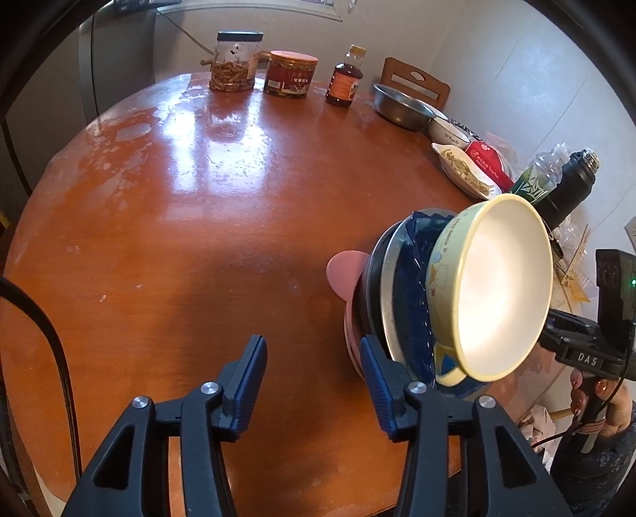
- What is the distance between the camera and the spot at pixel x=133, y=265?
(A) 9 cm
(B) 51 cm
(C) 29 cm
(D) 16 cm
- (D)
- What's the z-distance of the spot at pixel x=261, y=328 from the camera?
(A) 17 cm
(B) 11 cm
- (A)
- Compared with the spot at pixel x=462, y=244, is the spot at pixel x=190, y=303 closer to the camera?
(A) Yes
(B) No
- (B)
- Roughly how far is the spot at pixel x=462, y=244 from the spot at pixel x=190, y=303 in the actual scene?
(A) 9 cm
(B) 2 cm
(C) 4 cm
(D) 18 cm
- (D)
